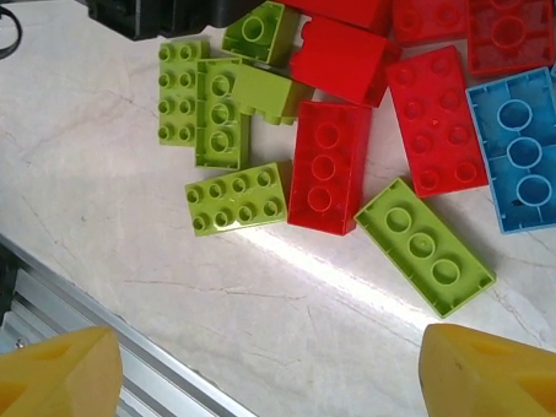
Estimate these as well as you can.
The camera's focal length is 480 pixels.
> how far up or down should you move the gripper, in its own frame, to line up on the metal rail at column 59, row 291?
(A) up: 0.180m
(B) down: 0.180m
(B) down: 0.180m
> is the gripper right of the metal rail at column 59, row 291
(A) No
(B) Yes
(B) Yes
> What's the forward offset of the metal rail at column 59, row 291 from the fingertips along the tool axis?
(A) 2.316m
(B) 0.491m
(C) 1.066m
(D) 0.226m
(D) 0.226m
